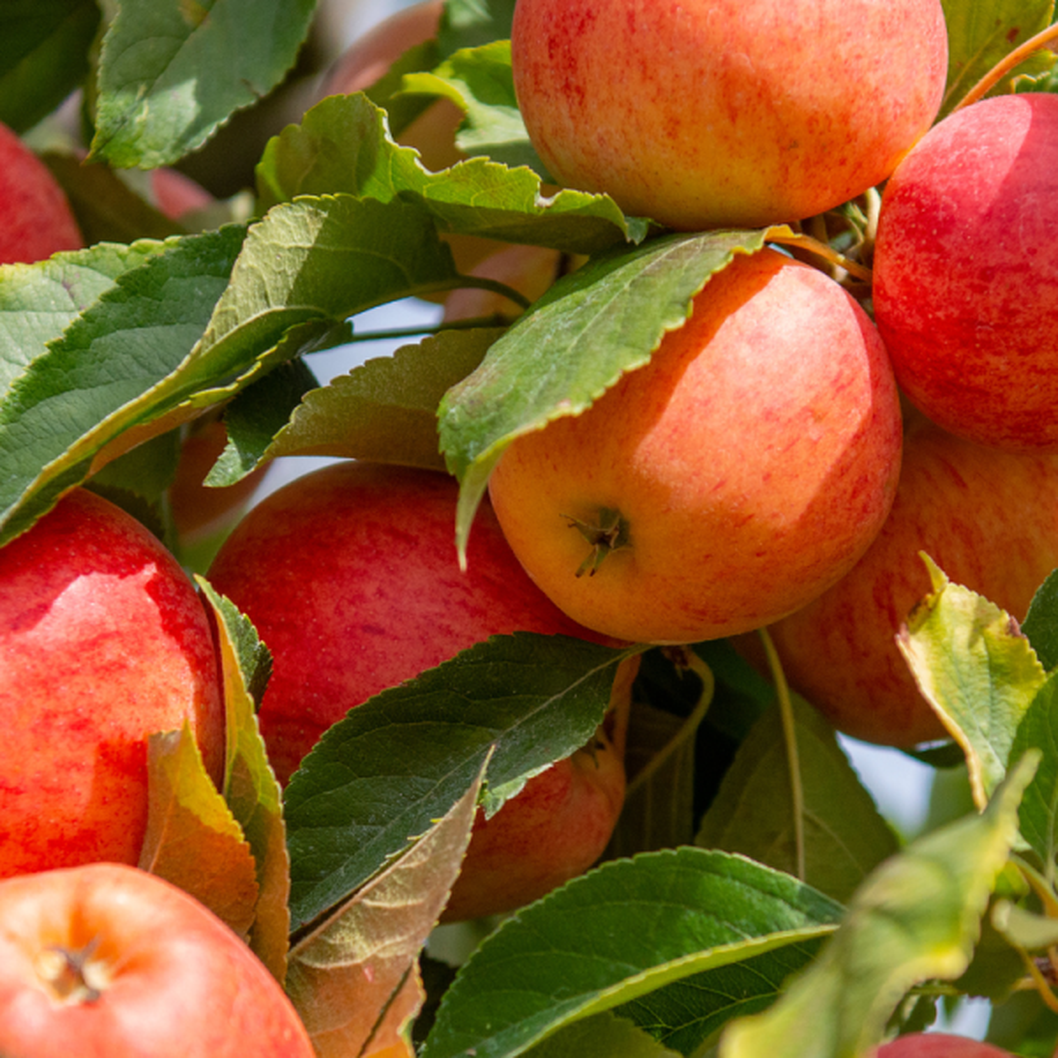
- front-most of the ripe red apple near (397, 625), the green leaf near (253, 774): green leaf
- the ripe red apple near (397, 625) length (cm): 8.8
